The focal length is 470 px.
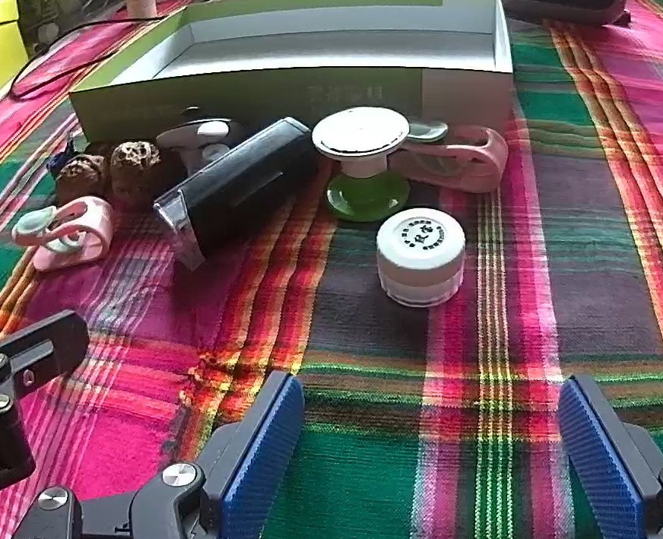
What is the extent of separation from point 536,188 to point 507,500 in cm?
12.4

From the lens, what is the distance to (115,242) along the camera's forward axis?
0.189m

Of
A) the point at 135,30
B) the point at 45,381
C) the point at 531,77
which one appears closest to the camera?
the point at 45,381

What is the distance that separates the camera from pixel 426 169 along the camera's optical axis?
6.97 inches

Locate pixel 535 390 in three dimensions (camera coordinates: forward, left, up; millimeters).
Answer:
(117, -55, -34)

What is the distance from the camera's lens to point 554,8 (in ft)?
0.970

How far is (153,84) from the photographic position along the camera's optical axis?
21.3 centimetres

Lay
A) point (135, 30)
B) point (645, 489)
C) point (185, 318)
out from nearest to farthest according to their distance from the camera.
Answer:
1. point (645, 489)
2. point (185, 318)
3. point (135, 30)

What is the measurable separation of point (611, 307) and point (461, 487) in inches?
3.00

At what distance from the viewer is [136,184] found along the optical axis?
0.619 feet

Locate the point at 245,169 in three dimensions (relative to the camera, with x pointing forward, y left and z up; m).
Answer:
(0.165, 0.032, 0.036)

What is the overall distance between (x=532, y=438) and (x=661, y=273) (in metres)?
0.081

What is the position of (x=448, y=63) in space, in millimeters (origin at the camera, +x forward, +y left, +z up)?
(256, -66, 124)

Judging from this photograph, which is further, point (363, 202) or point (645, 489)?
point (363, 202)

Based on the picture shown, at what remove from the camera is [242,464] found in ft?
0.270

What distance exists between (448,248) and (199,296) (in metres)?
0.087

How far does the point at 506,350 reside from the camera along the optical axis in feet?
0.419

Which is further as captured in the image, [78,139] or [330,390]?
[78,139]

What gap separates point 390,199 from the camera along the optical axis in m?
0.170

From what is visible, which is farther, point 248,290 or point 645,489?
point 248,290

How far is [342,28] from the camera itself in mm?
310

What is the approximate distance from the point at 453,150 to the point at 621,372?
100mm

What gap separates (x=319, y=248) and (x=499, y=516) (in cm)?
10.6
